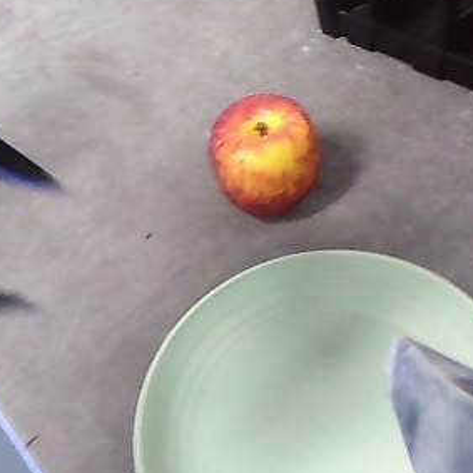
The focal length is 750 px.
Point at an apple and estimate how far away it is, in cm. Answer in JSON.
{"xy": [264, 141], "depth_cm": 46.0}
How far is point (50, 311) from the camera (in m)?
0.523
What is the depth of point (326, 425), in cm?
40.5
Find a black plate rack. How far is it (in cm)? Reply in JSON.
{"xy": [465, 30], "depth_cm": 51.4}
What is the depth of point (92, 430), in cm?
45.5
